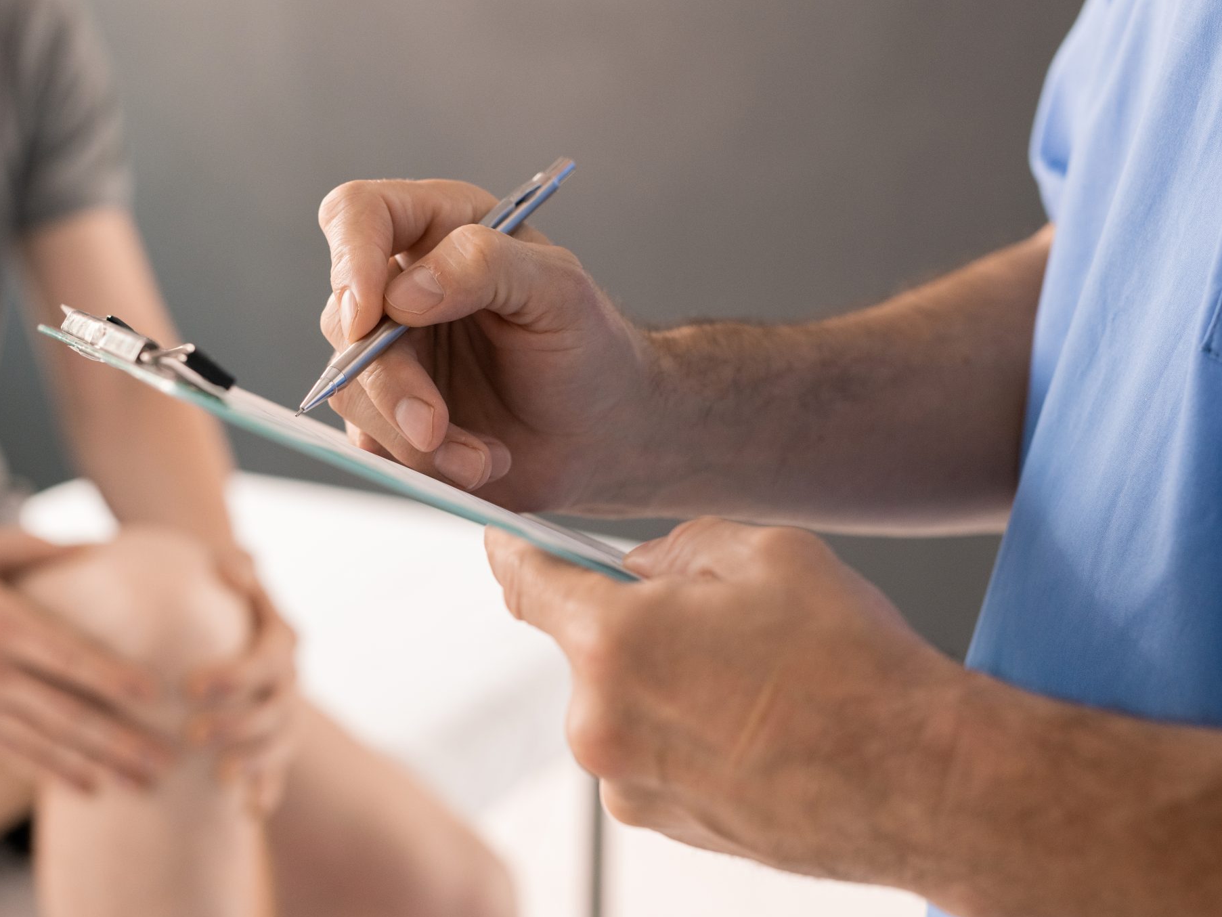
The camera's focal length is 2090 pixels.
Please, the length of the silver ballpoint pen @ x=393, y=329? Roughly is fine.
Approximately 15 cm
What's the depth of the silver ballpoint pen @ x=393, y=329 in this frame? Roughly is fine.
Approximately 84 cm
